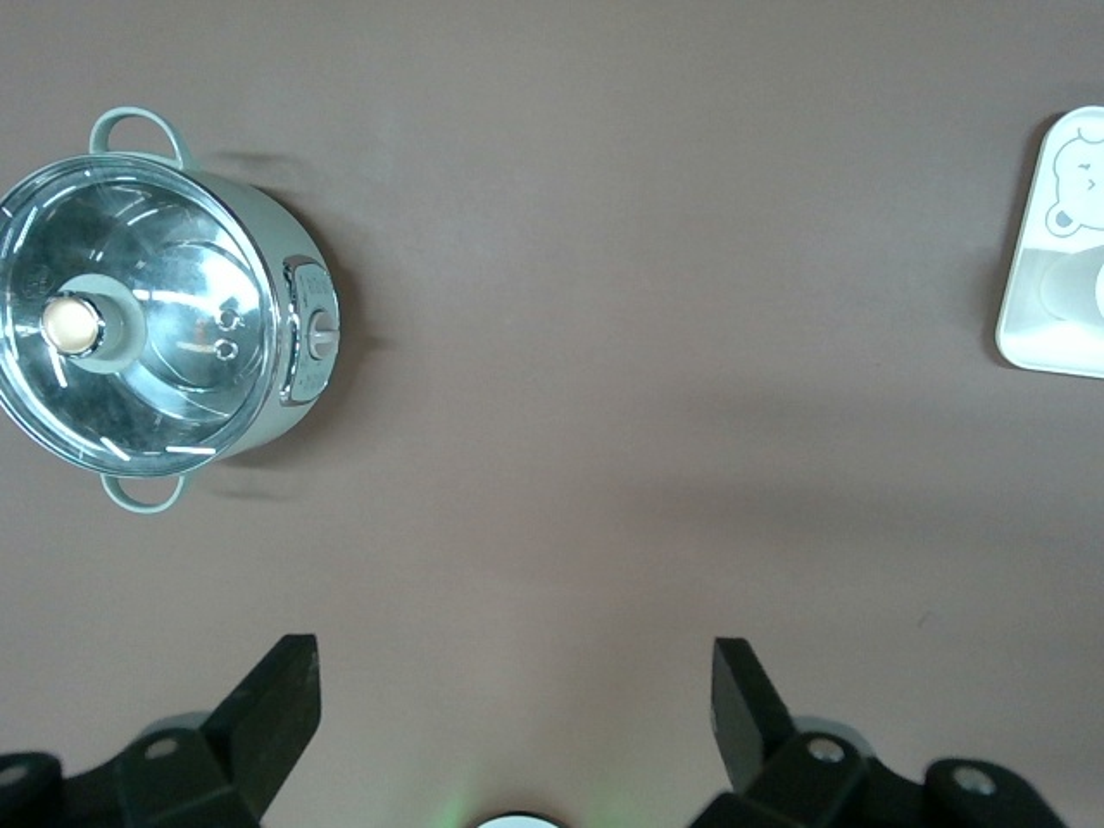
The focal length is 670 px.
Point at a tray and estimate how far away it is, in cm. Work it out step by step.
Pixel: (1056, 257)
Endpoints: (1048, 128), (1048, 371)
Apparent size = 371 - 128 = 243 px
Real size: about 20.8 cm
Depth = focal length * real size / apparent size = 670 * 20.8 / 243 = 57.3 cm
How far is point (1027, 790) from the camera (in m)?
0.096
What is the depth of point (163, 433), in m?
0.550
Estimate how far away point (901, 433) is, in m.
0.620
